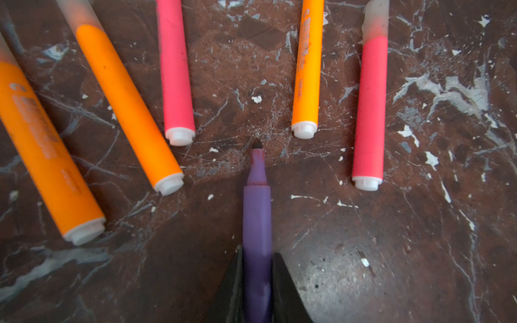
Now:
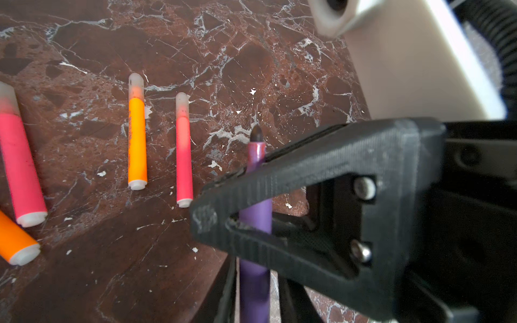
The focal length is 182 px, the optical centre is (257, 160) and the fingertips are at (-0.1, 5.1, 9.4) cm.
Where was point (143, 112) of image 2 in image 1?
[322, 19]
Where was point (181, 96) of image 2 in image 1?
[382, 2]
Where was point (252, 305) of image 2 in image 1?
out of view
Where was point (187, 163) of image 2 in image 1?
[380, 118]
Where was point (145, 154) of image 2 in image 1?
[319, 85]
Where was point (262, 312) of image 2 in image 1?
out of view
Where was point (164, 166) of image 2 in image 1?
[336, 113]
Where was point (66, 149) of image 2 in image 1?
[220, 52]
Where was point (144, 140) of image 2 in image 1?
[320, 63]
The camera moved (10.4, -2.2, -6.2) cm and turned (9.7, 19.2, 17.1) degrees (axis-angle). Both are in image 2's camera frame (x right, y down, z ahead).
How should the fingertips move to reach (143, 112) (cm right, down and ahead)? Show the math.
In image 1: (322, 19)
Lens distortion: small
Without the rotation = (322, 19) rotated by (-9.7, -19.2, -17.1) degrees = (222, 63)
Shift in x = 222 - 143 = 79 px
Pixels from centre = 222 - 257 = -35 px
Depth = (focal length * move right - pixels from centre * move ahead) / shift = (182 * 10.4 - (-35) * (-6.2)) / 79 = (1892.8 - 217) / 79 = 1675.8 / 79 = 21.2 cm
Right of the camera ≈ -13.4 cm
Down from the camera ≈ -5.2 cm
From the fingertips = (right, down, depth) - fingertips = (-13.4, -5.2, 21.2) - (-0.1, 5.1, 9.4) = (-13.3, -10.3, 11.8) cm
Between the fingers? no
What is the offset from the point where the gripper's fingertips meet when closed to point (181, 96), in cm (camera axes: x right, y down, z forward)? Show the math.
In image 1: (382, 2)
Lens distortion: small
Without the rotation = (382, 2) rotated by (-9.7, -19.2, -17.1) degrees = (264, 47)
Shift in x = 264 - 181 = 83 px
Pixels from centre = 264 - 257 = 7 px
Depth = (focal length * move right - pixels from centre * move ahead) / shift = (182 * 10.4 - 7 * (-6.2)) / 83 = (1892.8 - (-43.4)) / 83 = 1936.2 / 83 = 23.3 cm
Right of the camera ≈ -9.8 cm
Down from the camera ≈ -7.6 cm
From the fingertips = (right, down, depth) - fingertips = (-9.8, -7.6, 23.3) - (-0.1, 5.1, 9.4) = (-9.7, -12.7, 13.9) cm
Between the fingers? no
